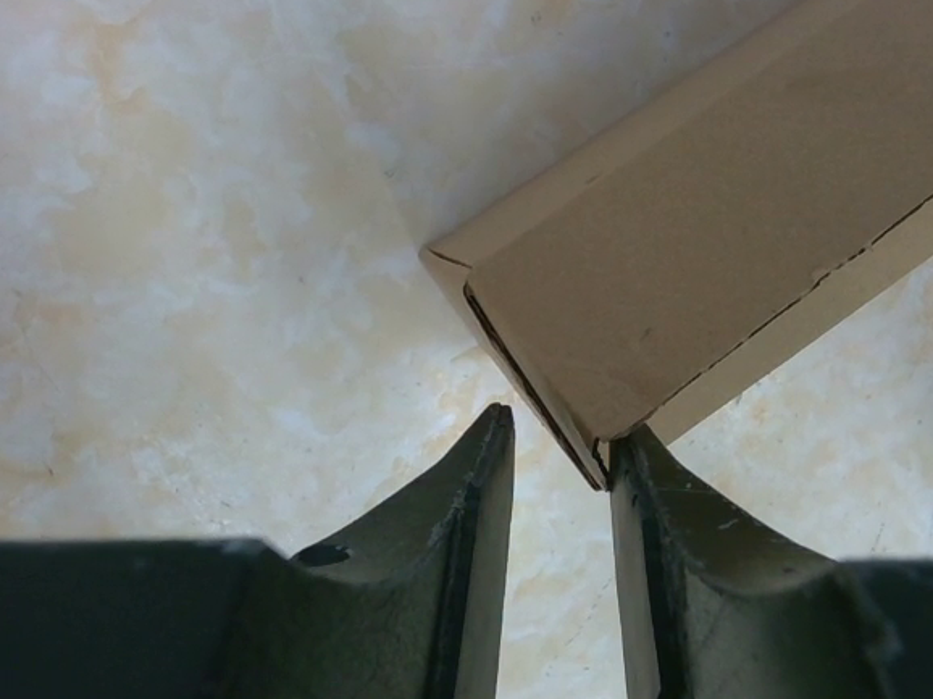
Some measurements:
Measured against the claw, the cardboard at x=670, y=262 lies right.
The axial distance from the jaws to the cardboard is 4.2 cm.
